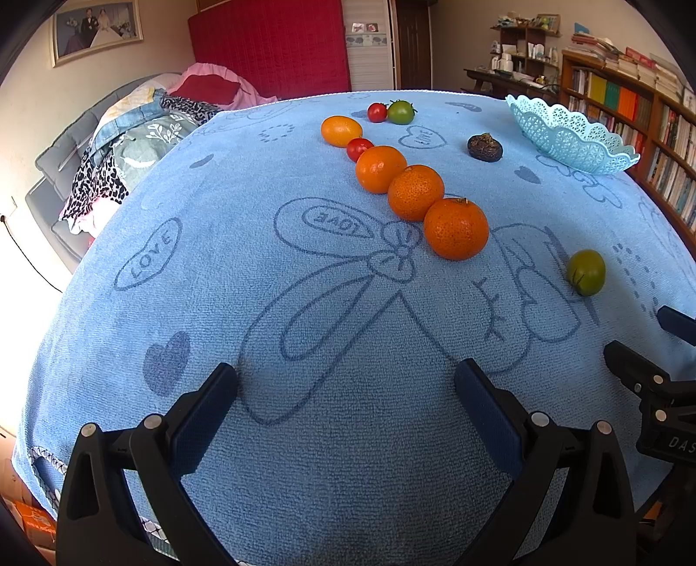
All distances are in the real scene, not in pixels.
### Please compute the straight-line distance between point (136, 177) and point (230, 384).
980 mm

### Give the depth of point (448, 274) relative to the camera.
143 mm

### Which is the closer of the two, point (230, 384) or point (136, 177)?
Point (230, 384)

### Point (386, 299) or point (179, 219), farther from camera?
Point (179, 219)

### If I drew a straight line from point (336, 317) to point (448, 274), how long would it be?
67 mm

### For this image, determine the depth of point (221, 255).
161 mm

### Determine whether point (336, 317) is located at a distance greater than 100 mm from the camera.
Yes

